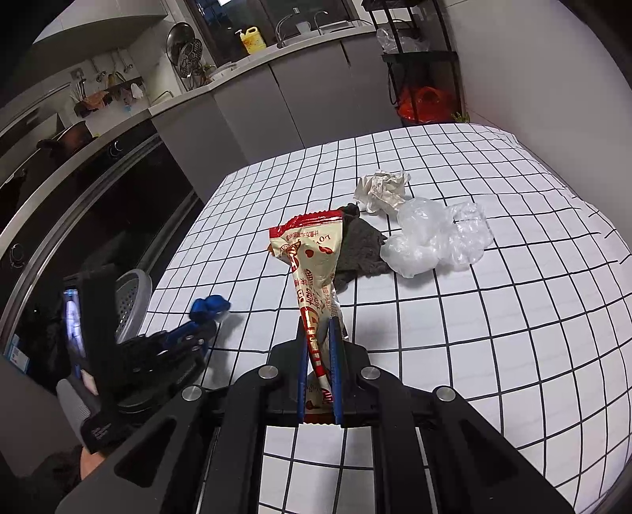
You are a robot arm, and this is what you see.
Which of the two, the surface at <450, 329> or the surface at <310, 339>, is further from the camera?
the surface at <450, 329>
Which of the two, the surface at <293, 97> or the surface at <486, 183>, is further from the camera?
the surface at <293, 97>
Which of the two, the surface at <365, 216> or the surface at <422, 289>, is further from the camera?
the surface at <365, 216>
Where along the depth axis is the surface at <419, 312>, counting from the camera, in millimeters?
approximately 194 millimeters
